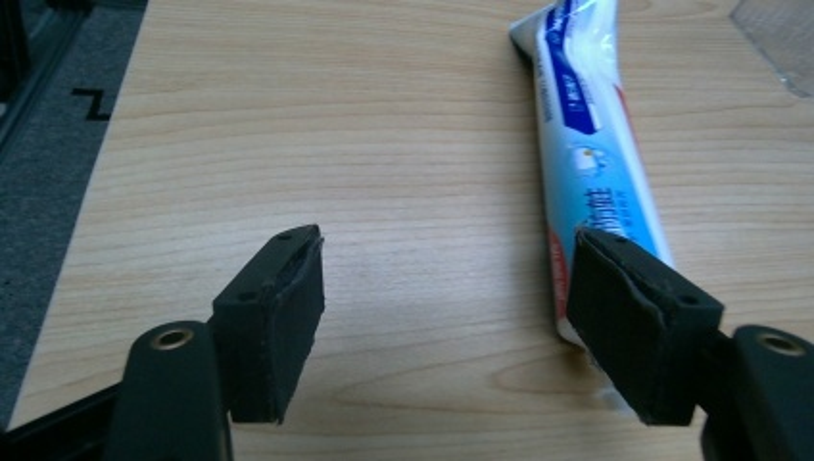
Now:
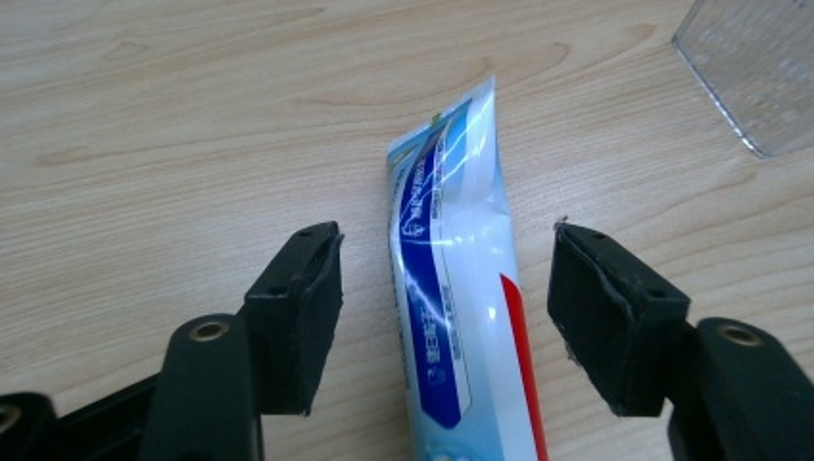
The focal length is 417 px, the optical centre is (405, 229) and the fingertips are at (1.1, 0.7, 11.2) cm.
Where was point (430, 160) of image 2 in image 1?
[568, 6]
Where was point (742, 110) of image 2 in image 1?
[785, 65]
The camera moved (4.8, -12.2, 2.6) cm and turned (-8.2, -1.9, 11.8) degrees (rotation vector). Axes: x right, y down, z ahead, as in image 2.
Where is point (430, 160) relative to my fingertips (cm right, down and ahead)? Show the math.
Same point in image 1: (568, 6)
Lens distortion: small
Without the rotation = (568, 6) rotated by (8.2, 1.9, -11.8) degrees = (540, -116)
Disparity in y = -116 - 160 = -276 px
Pixels from centre = -116 - 229 = -345 px
Depth = (focal length * move down - pixels from centre * move ahead) / disparity = (417 * (-12.2) - (-345) * 2.6) / (-276) = (-5087.4 - (-897)) / (-276) = -4190.4 / (-276) = 15.2 cm
Right of the camera = (x - centre x) * depth / focal length = (430 - 405) * 15.2 / 417 = 0.9 cm
Down from the camera = (y - centre y) * depth / focal length = (160 - 229) * 15.2 / 417 = -2.5 cm
Offset = (right, down, depth) - fingertips = (0.9, -2.5, 15.2) - (1.1, 0.7, 11.2) = (-0.2, -3.2, 4.0) cm
Would the fingertips close on that exact spot? no
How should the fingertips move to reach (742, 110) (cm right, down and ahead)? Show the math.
Same point in image 1: (785, 65)
Lens distortion: small
Without the rotation = (785, 65) rotated by (8.2, 1.9, -11.8) degrees = (793, -103)
Disparity in y = -103 - 110 = -213 px
Pixels from centre = -103 - 229 = -332 px
Depth = (focal length * move down - pixels from centre * move ahead) / disparity = (417 * (-12.2) - (-332) * 2.6) / (-213) = (-5087.4 - (-863.2)) / (-213) = -4224.2 / (-213) = 19.8 cm
Right of the camera ~ 16.2 cm
Down from the camera ~ -5.8 cm
Offset = (right, down, depth) - fingertips = (16.2, -5.8, 19.8) - (1.1, 0.7, 11.2) = (15.1, -6.5, 8.6) cm
Would the fingertips close on that exact spot? no
